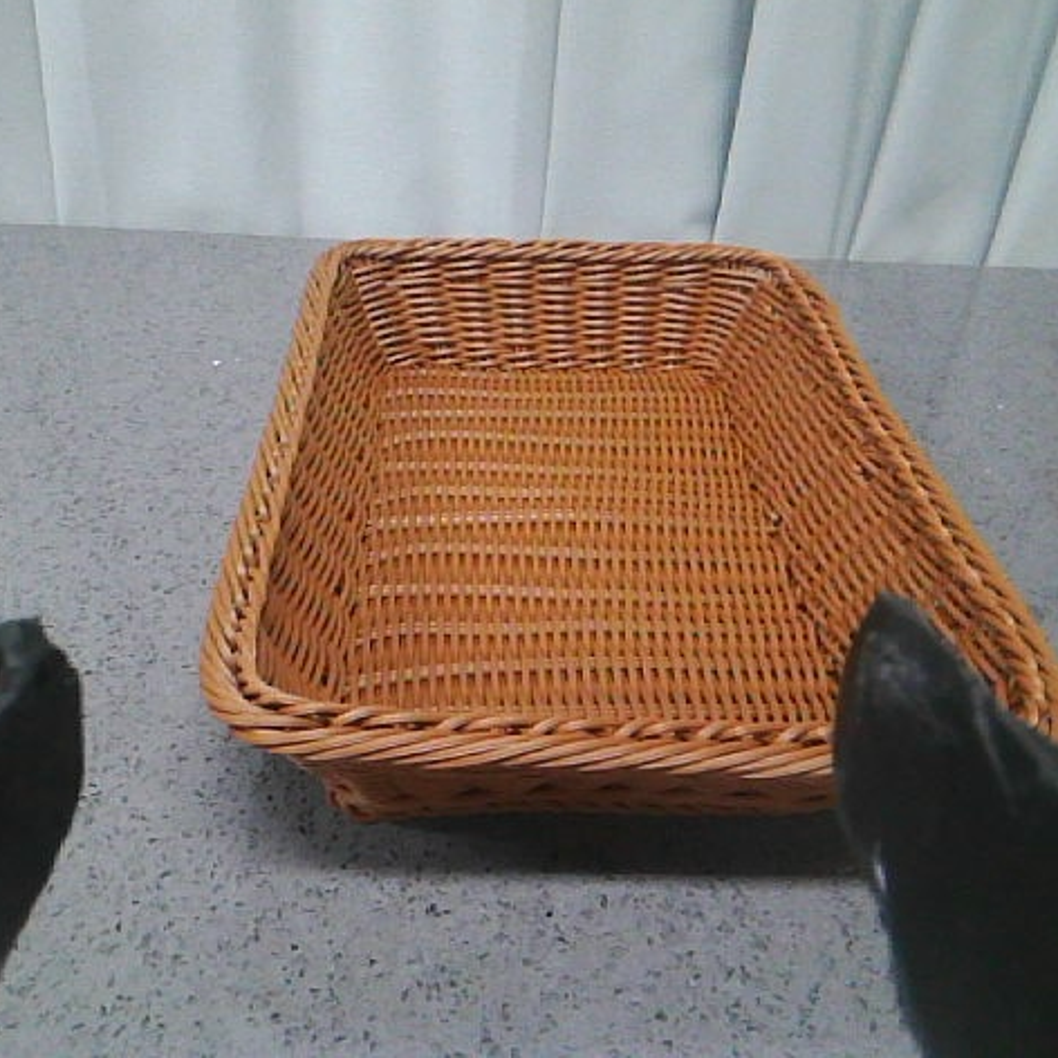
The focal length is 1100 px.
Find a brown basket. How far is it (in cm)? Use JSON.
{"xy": [583, 507], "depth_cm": 46.5}
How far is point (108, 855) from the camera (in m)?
0.321
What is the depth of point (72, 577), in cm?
42.3
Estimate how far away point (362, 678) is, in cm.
37.4
